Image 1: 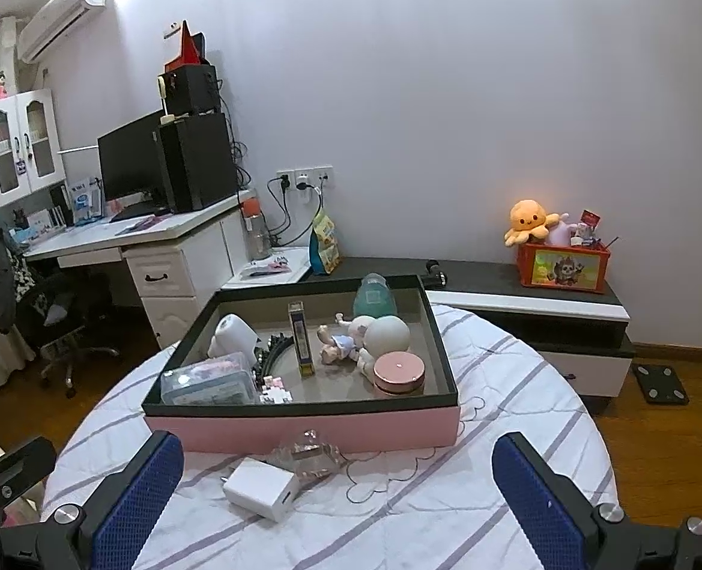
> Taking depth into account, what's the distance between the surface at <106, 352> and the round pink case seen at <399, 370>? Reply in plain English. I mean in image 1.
About 1.99 meters apart.
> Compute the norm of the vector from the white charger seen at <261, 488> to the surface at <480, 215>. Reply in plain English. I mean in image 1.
Roughly 1.32 meters in a straight line.
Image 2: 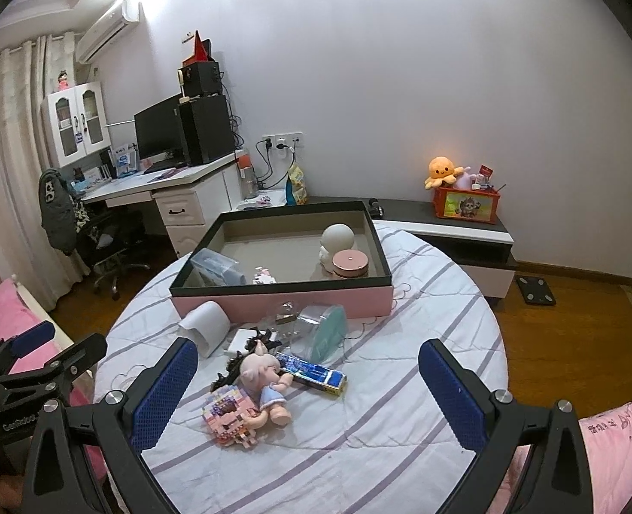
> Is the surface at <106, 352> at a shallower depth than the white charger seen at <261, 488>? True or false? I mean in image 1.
False
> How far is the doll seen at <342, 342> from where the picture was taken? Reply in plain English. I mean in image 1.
0.40 meters, roughly.
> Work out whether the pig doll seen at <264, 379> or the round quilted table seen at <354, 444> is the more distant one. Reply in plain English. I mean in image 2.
the pig doll
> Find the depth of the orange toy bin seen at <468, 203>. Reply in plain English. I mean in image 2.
Depth: 1.12 meters.
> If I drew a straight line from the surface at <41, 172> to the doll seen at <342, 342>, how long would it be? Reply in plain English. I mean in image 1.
I'd say 2.48 meters.
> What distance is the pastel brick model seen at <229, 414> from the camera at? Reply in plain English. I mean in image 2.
About 0.19 meters.
